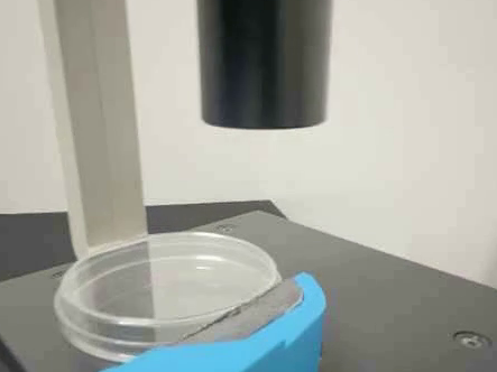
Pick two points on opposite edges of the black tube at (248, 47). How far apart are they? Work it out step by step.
True size ≈ 4.2 cm
Opposite edges: (199, 47), (329, 47)
Size in pixels = 329 - 199 = 130 px
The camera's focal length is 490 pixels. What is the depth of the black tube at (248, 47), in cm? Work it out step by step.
Distance = focal length · true size / size in pixels = 490 · 4.2 / 130 = 15.8 cm
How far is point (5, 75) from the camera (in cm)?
83.8
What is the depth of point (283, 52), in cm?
15.1
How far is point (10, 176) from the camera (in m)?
0.899
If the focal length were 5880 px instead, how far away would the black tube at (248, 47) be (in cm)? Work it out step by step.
Distance = focal length · true size / size in pixels = 5880 · 4.2 / 130 = 190.0 cm
